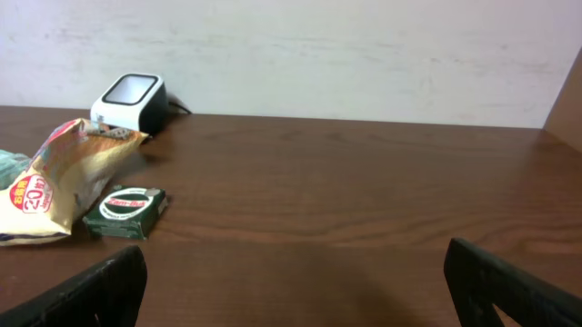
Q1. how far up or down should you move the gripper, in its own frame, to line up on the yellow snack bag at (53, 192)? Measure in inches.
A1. 2.8 down

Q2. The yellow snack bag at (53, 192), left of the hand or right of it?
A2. left

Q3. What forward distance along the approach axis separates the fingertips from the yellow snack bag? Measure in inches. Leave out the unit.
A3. 6.7

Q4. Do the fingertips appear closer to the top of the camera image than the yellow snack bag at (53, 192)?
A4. no

